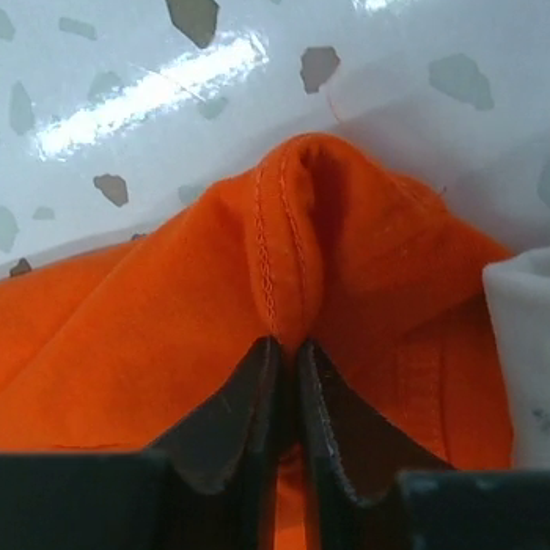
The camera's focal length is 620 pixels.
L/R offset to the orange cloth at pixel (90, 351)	left 5.3 cm
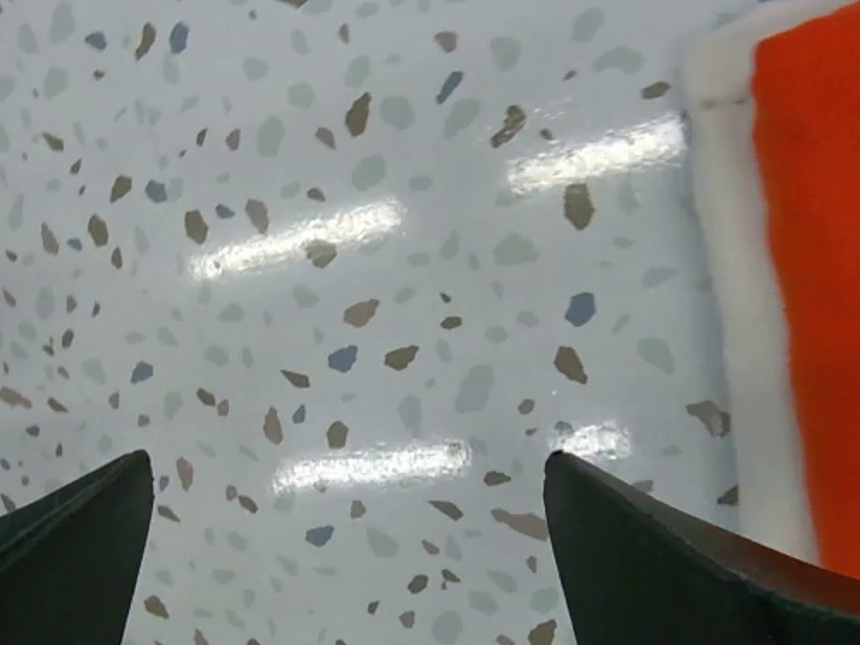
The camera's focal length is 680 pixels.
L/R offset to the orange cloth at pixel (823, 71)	right 13.2 cm
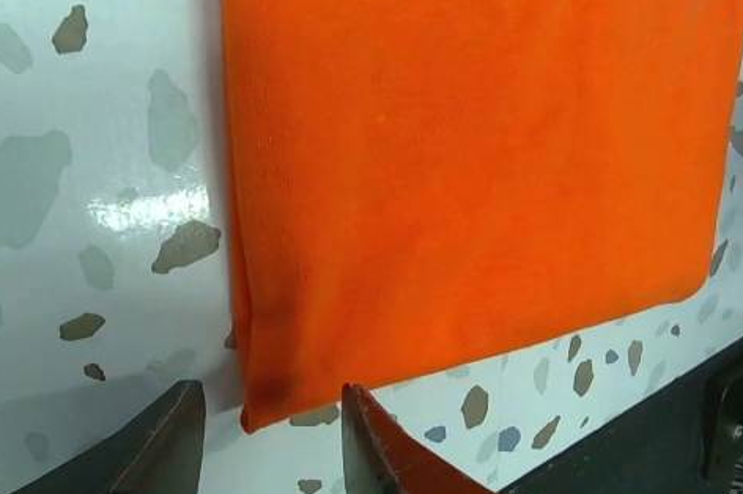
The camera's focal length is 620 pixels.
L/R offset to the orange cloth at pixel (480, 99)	right 6.0 cm
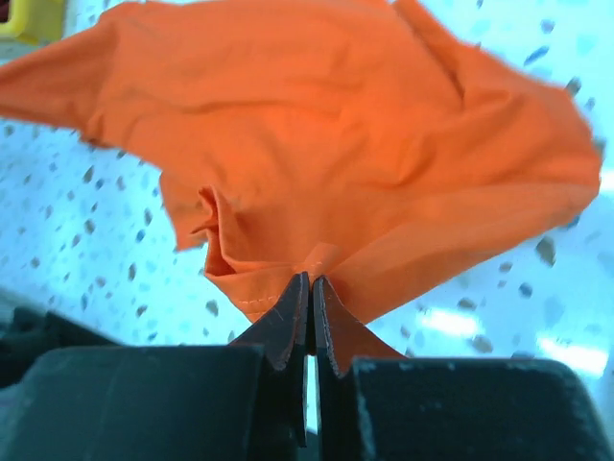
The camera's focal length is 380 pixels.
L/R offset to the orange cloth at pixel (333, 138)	right 1.6 cm
